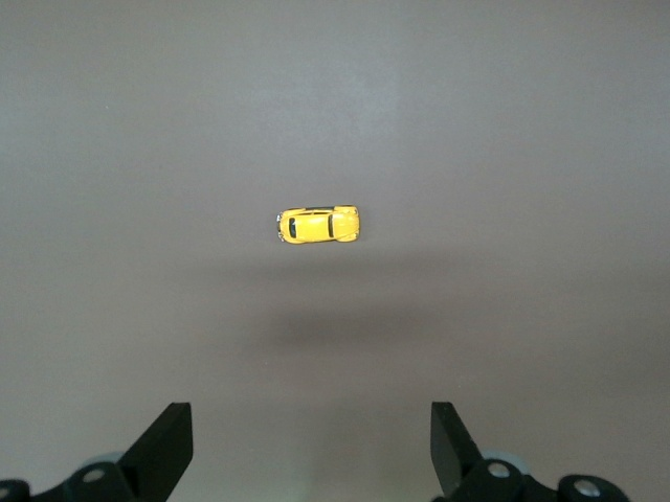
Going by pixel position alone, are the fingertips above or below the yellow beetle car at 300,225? below
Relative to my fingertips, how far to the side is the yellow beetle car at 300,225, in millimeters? left 39
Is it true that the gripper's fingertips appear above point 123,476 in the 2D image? yes
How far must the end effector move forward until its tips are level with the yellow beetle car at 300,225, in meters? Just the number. 0.371
